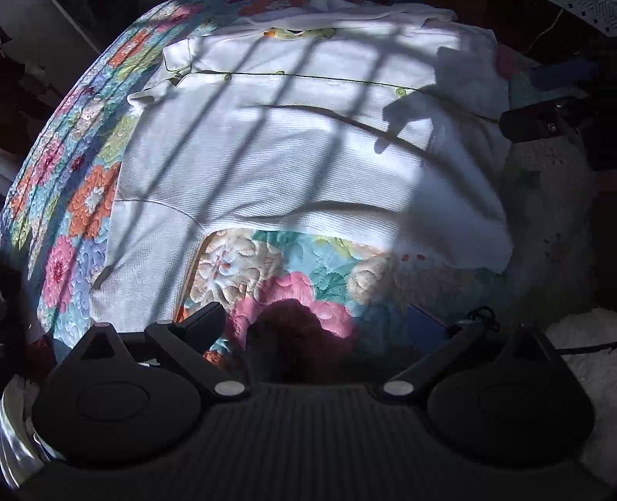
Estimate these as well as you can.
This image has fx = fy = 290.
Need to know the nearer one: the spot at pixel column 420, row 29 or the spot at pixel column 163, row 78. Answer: the spot at pixel column 420, row 29
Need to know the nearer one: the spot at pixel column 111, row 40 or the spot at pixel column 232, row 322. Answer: the spot at pixel column 232, row 322
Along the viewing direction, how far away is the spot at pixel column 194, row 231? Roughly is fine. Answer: ~365 mm
